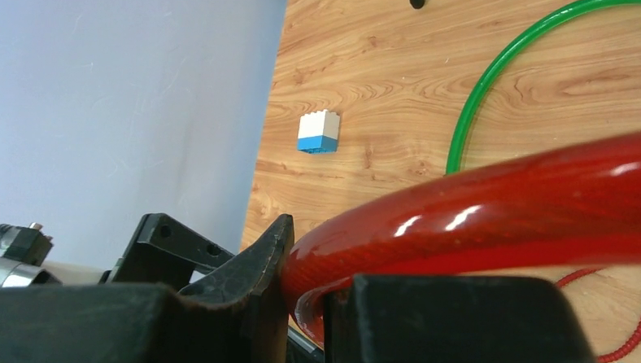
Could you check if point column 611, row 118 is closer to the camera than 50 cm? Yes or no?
yes
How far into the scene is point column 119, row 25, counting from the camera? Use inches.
24.3 in
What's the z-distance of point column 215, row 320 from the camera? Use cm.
4.6 cm
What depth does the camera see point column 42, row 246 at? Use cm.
17.2 cm
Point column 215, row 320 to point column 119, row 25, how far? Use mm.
731 mm
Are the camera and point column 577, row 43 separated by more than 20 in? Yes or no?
no
